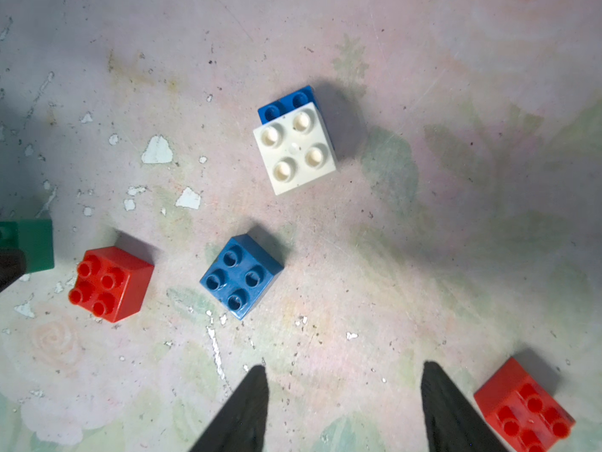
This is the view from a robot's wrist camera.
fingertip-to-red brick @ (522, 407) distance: 12cm
